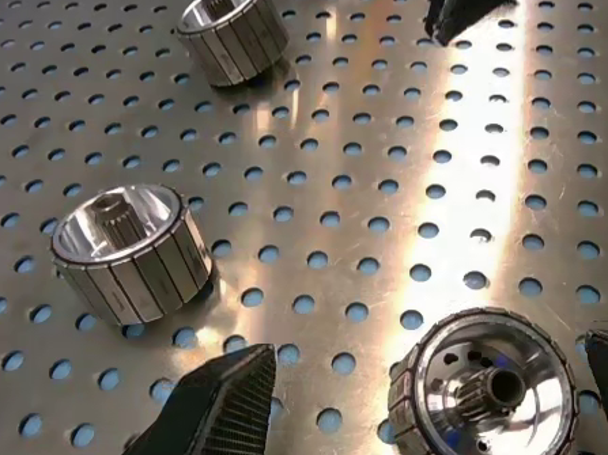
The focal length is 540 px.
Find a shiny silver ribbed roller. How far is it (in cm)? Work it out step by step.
Pixel: (129, 250)
Opposite edges: (71, 285), (193, 224)
Size in pixels = sqrt((193 - 71)^2 + (285 - 224)^2) = 136 px
True size ≈ 3.4 cm
Distance = focal length * true size / size in pixels = 540 * 3.4 / 136 = 13.5 cm
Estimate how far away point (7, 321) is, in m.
0.150
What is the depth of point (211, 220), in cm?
16.6
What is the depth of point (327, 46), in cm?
21.2
